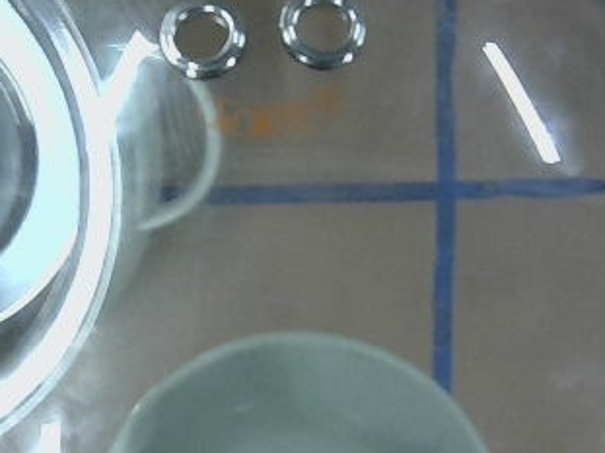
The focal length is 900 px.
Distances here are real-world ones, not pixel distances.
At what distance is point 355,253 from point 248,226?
57 millimetres

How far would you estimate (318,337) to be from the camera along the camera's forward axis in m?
0.15

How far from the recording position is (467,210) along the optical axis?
473 millimetres

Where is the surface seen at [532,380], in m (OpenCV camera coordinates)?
(0.121, 0.081, 0.492)

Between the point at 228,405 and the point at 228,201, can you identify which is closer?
the point at 228,405

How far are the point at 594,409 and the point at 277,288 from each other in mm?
181

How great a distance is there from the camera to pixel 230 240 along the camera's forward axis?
1.532ft

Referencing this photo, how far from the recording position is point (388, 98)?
458 mm

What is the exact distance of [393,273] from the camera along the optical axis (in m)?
0.48

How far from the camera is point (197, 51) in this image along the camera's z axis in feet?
0.77

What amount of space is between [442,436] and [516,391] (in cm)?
35.6

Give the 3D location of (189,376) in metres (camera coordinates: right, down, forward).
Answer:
(-0.020, 0.026, 0.156)

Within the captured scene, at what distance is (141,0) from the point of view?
209 millimetres

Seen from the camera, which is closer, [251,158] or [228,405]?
[228,405]

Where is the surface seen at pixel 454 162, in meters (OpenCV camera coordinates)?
(0.077, -0.033, 0.468)

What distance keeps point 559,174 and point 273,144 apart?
0.15 m

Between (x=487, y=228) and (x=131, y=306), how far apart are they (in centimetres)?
18.9

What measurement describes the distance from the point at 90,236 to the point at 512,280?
250 millimetres

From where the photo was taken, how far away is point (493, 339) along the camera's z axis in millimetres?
487

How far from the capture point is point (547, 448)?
0.50 metres
